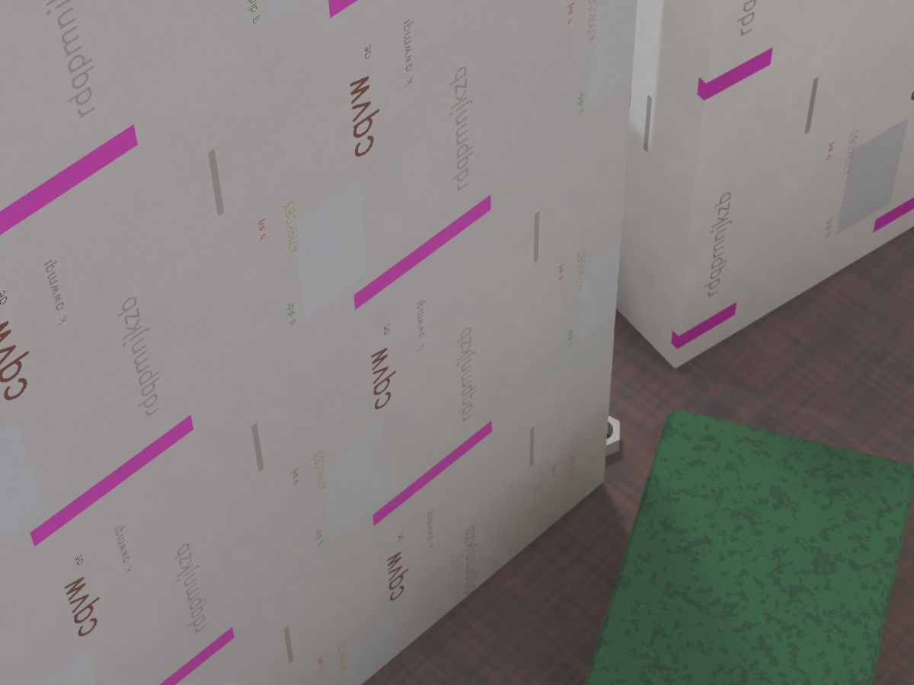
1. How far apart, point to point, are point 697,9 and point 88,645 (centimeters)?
Roughly 18.3 centimeters.
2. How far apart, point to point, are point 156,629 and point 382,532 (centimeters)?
Roughly 6.3 centimeters.
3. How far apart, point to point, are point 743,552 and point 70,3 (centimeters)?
Roughly 23.1 centimeters.
